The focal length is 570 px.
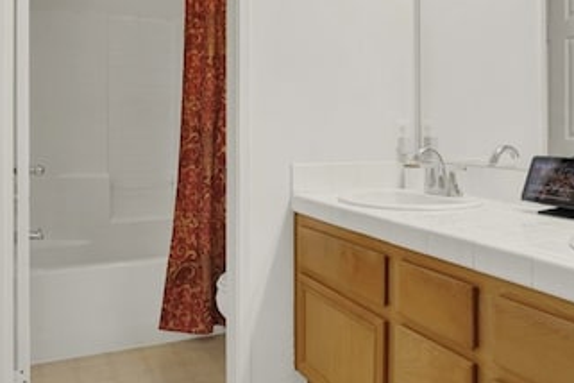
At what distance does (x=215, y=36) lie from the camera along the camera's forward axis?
2788 mm

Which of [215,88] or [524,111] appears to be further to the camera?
[215,88]

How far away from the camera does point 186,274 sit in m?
2.80

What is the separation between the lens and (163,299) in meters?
2.82

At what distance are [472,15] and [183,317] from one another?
187cm

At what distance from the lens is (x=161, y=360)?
2.71 metres

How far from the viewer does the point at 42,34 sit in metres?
3.29

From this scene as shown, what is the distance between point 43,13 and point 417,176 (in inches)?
94.7

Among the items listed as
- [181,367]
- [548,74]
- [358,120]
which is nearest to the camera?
[548,74]

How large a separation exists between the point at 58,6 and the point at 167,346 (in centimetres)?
204

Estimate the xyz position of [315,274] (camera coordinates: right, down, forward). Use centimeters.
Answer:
(10, 27, 197)

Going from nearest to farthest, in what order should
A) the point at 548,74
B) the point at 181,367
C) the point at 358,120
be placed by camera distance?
the point at 548,74, the point at 358,120, the point at 181,367

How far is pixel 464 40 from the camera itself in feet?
6.98

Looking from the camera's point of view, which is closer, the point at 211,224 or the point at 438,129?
the point at 438,129

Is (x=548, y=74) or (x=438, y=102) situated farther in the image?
(x=438, y=102)

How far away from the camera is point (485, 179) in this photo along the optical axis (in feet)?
6.70

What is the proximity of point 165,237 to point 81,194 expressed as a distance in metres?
0.58

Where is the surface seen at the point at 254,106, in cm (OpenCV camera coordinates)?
(-11, -31, 202)

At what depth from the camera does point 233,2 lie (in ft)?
6.45

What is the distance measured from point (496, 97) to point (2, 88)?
1650mm

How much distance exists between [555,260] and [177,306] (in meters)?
2.05

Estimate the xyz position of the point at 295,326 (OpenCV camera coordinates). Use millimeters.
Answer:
(33, 475, 2128)

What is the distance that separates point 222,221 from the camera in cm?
291
